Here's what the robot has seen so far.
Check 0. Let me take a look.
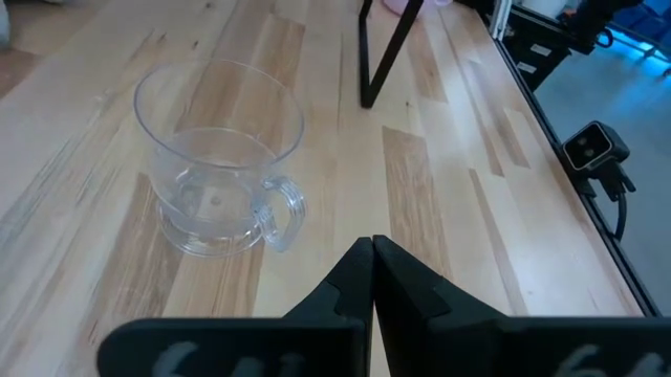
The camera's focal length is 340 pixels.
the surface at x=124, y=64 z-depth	0.26m
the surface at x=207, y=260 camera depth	0.19m
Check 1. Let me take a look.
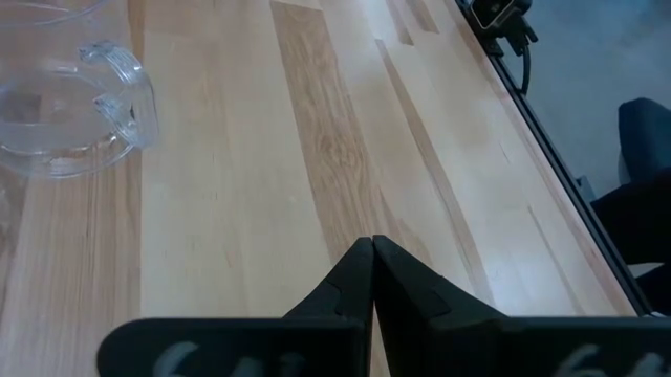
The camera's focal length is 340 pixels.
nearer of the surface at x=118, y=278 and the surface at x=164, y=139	The surface at x=118, y=278
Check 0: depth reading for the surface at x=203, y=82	0.28m
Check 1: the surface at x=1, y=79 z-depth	0.17m
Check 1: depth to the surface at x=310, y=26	0.28m
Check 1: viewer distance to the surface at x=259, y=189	0.19m
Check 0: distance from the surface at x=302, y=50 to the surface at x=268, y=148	0.16m
